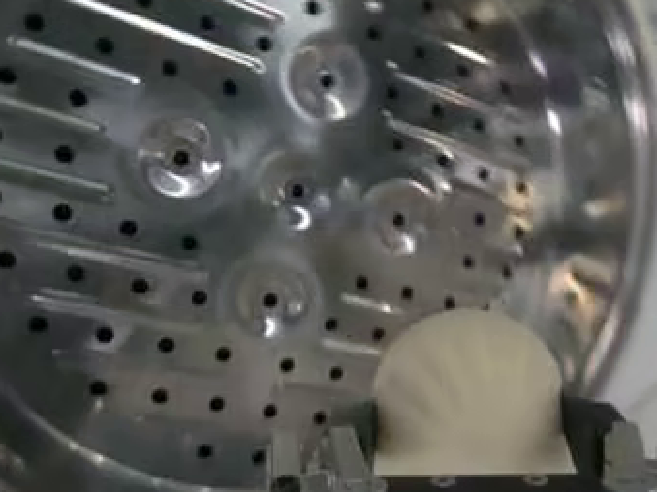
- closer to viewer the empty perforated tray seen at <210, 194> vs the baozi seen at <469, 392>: the baozi
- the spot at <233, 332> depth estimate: 0.302 m
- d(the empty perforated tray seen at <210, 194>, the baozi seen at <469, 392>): 0.148 m
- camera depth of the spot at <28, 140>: 0.273 m
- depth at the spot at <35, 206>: 0.277 m
